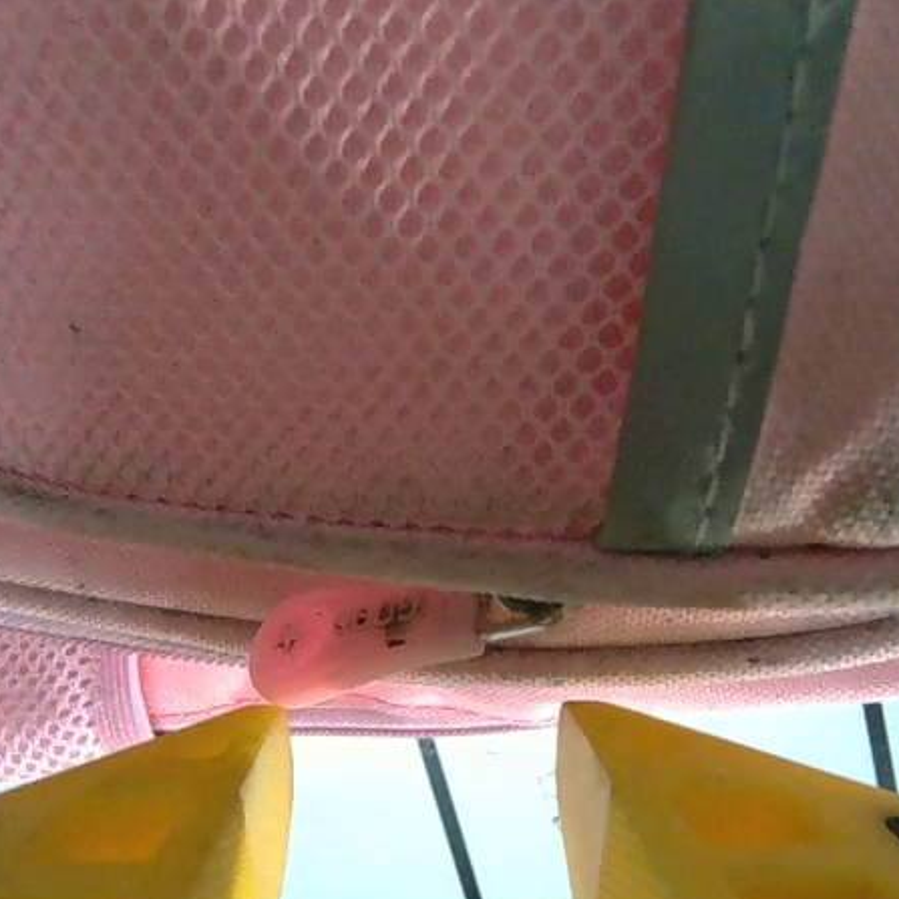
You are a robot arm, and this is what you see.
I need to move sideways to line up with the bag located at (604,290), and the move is 0.5 in to the right.
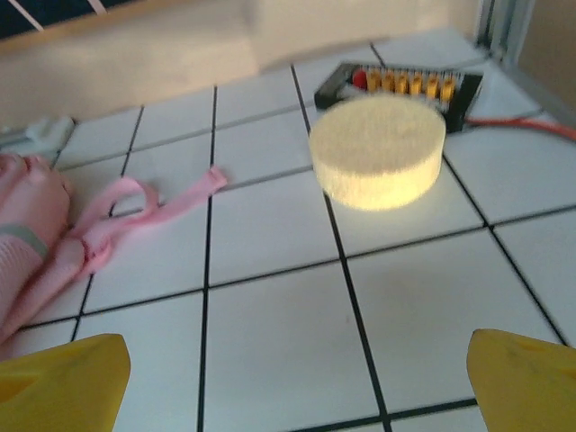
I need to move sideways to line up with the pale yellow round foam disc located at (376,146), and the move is 2.5 in to the right.
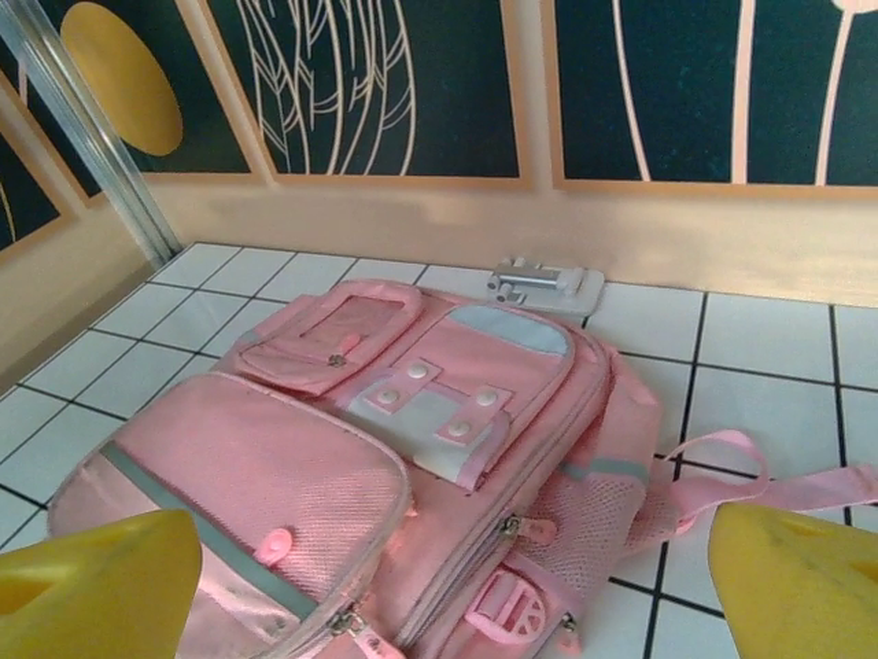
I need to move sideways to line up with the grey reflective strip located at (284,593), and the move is 2.9 in to the left.
